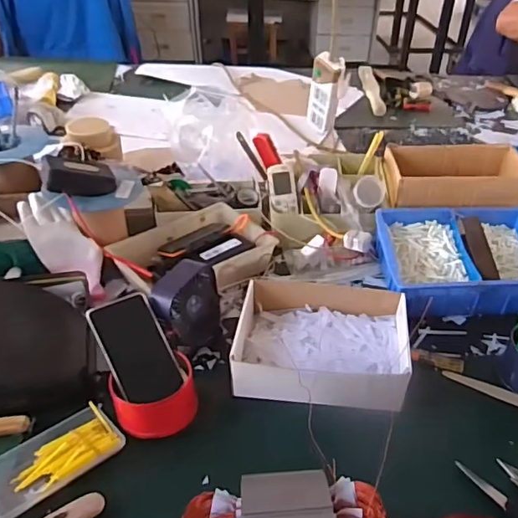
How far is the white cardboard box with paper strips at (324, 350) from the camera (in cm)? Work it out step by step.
Opposite edges: (231, 346), (410, 346)
Physical span parallel to the image plane ≈ 26.0 cm
Apparent span = 410 − 231 = 179 px
Focal length ≈ 510 px
Distance = focal length × physical span / apparent span = 510 × 26.0 / 179 = 74.1 cm
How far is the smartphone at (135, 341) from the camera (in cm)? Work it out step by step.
Opposite edges: (114, 300), (159, 401)
Physical span parallel to the image plane ≈ 14.3 cm
Apparent span = √((159 − 114)² + (401 − 300)²) = 111 px
Distance = focal length × physical span / apparent span = 510 × 14.3 / 111 = 65.7 cm
